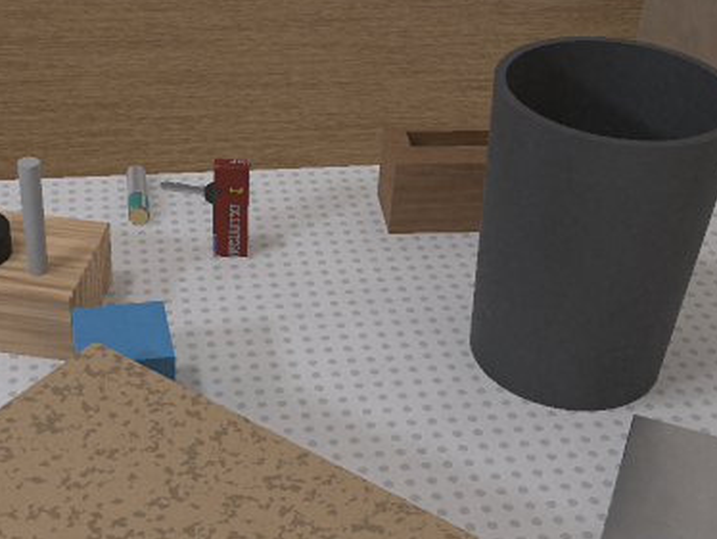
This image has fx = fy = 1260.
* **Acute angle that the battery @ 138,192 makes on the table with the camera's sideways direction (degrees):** 80°
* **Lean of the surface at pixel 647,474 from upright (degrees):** 90°
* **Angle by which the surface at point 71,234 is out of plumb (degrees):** 90°
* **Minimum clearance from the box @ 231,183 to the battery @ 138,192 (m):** 0.038 meters
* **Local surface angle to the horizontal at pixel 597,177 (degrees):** 87°
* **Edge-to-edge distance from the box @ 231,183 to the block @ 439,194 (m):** 0.073 meters
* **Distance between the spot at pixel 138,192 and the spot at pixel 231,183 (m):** 0.071 meters
